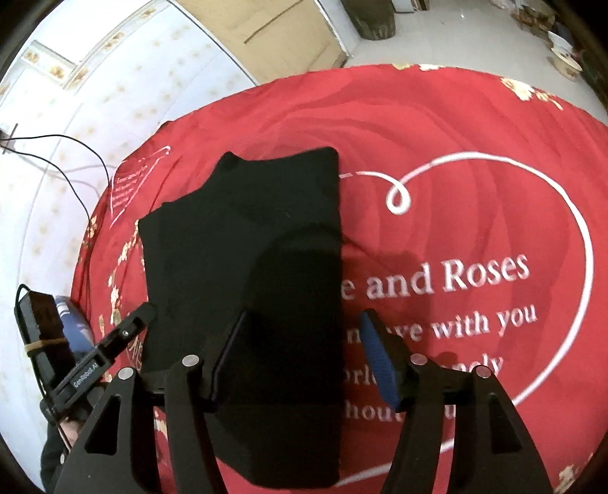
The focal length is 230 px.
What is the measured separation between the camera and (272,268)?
0.443ft

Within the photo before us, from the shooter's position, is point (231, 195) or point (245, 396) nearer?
point (245, 396)

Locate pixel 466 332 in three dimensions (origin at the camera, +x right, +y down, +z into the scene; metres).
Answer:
(0.080, 0.037, 0.089)

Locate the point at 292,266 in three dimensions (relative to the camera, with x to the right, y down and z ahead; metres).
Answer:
(-0.005, 0.006, 0.131)

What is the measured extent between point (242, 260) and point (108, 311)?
0.363 m

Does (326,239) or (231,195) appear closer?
(326,239)

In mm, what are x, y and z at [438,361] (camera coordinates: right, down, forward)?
(67, 53, 92)

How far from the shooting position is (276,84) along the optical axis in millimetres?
262

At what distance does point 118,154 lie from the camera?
0.436 meters

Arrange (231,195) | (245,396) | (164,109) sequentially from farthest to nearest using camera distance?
(164,109) → (231,195) → (245,396)

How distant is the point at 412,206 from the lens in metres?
0.117

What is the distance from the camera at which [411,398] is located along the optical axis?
0.059 meters

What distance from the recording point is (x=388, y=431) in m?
0.092

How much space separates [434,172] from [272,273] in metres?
0.113

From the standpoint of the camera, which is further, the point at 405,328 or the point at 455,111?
the point at 455,111

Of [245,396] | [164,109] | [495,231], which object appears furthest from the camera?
[164,109]

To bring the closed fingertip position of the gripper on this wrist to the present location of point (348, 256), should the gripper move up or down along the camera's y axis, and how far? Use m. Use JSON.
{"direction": "up", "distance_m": 0.036}

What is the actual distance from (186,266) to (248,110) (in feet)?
0.738

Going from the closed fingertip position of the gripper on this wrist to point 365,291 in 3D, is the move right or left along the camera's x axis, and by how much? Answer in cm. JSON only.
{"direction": "right", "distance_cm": 3.3}

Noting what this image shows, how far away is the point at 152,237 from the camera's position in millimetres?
192

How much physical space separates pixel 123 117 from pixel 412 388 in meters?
0.741

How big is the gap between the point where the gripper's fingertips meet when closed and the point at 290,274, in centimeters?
2.7

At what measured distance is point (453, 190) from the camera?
0.107 metres

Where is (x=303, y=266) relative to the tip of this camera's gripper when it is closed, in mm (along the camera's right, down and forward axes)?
(0, -30, 0)

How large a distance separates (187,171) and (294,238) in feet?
0.692

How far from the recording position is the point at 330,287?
0.407 ft

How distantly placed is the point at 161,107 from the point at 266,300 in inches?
27.08
